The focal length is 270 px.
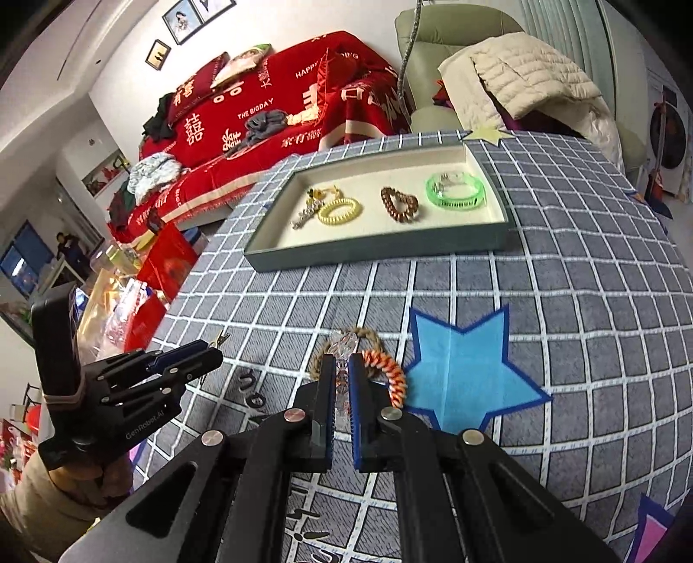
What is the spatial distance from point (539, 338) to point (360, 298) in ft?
0.530

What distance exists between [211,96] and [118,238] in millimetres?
1633

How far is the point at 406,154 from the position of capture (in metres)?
0.357

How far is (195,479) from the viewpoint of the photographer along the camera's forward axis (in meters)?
0.045

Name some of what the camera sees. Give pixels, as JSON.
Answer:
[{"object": "clear bead bracelet", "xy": [342, 344]}]

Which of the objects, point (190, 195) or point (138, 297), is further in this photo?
point (190, 195)

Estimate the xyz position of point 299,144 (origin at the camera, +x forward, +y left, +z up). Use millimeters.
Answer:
(1041, 178, 672)

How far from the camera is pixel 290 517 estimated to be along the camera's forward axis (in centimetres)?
13.9

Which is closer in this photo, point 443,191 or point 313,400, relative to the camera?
point 313,400

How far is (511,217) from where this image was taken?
24.3 cm

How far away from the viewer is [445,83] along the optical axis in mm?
616

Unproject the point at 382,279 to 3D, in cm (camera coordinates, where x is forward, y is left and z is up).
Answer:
(25.1, -4.1, 1.6)

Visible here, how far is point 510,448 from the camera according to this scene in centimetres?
12.5

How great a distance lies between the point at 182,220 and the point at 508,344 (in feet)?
6.339

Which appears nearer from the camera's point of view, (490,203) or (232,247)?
(490,203)

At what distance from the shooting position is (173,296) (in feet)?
1.536

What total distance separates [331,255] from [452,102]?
713mm

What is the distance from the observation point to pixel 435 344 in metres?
0.193
